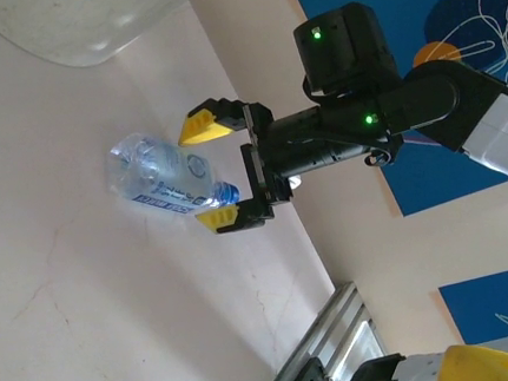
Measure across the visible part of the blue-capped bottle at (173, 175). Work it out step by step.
Actual size ≈ 6.3 cm
Opposite edges: (163, 208), (182, 150)
Apparent size = √((182 − 163)² + (208 − 150)²) = 61 px
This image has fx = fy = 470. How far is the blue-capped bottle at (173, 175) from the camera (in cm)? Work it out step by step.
Distance = focal length × actual size ÷ apparent size = 470 × 6.3 ÷ 61 = 48.5 cm
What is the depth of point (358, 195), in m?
0.750
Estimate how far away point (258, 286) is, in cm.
58.6
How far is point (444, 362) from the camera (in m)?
0.091
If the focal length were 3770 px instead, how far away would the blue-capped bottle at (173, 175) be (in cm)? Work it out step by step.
Distance = focal length × actual size ÷ apparent size = 3770 × 6.3 ÷ 61 = 389.4 cm
